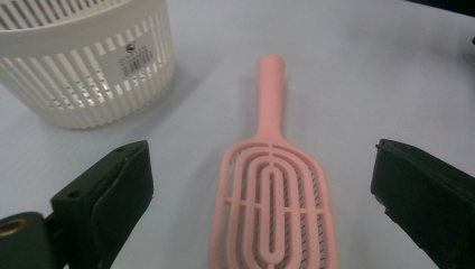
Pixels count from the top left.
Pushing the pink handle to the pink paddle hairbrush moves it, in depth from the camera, closer
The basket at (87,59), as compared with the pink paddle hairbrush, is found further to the left in the image.
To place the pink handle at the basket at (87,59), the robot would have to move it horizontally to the left in the image.
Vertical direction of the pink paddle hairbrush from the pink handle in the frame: down
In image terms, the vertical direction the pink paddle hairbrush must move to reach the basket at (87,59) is up.
